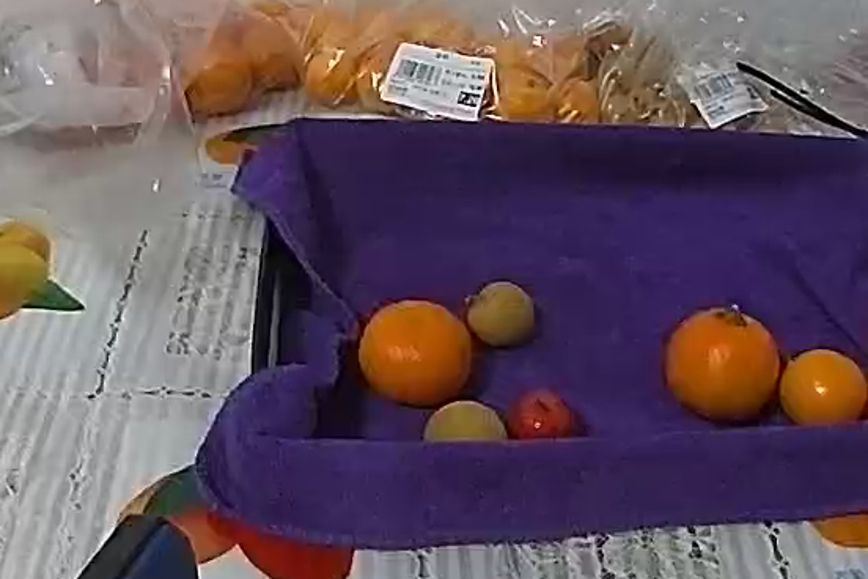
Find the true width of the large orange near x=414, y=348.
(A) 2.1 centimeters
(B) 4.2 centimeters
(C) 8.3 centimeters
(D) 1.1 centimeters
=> B
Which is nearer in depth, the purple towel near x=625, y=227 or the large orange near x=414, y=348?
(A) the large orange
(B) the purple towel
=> A
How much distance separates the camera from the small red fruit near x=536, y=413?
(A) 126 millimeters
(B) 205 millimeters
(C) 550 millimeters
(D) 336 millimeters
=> D
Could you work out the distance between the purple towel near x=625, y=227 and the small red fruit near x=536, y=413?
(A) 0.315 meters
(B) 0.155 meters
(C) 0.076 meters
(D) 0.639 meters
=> B
